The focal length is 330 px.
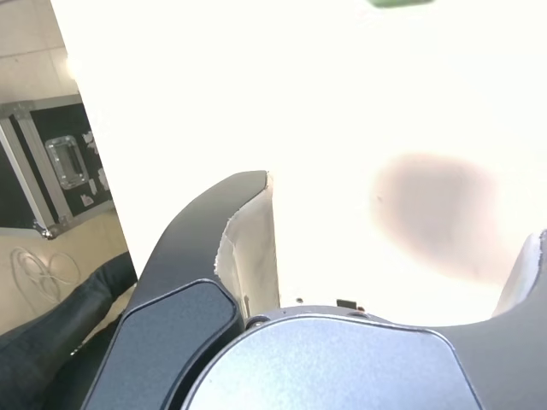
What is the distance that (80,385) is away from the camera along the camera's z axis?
937 mm

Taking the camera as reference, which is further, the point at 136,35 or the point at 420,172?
the point at 136,35

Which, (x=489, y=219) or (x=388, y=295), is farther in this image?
(x=388, y=295)

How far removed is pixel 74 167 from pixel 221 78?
97.1 cm

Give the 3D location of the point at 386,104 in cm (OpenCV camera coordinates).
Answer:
(8.7, -7.5, 24.8)

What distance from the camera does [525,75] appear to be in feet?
0.687

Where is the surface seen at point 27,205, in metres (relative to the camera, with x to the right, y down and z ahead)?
(-0.728, 0.000, 0.989)

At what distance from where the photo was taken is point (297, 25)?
0.250 metres

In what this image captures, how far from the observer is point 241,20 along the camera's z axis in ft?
0.871

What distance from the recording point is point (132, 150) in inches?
14.55

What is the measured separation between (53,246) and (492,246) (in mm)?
2202

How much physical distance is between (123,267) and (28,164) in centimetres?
44.5

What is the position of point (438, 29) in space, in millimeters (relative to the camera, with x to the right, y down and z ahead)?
(110, -115, 216)

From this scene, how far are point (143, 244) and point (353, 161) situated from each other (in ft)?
0.949

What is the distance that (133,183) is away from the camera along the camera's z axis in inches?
15.33

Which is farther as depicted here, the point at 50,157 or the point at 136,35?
the point at 50,157

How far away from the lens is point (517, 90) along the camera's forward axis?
0.214m

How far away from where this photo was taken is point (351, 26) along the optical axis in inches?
9.29

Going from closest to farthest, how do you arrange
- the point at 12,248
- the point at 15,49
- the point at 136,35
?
the point at 136,35, the point at 15,49, the point at 12,248

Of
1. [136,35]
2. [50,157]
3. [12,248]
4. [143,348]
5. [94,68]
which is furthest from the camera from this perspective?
[12,248]

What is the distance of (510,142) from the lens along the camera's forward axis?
0.227 metres

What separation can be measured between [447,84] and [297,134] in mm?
116

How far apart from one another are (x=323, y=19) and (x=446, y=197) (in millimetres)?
164
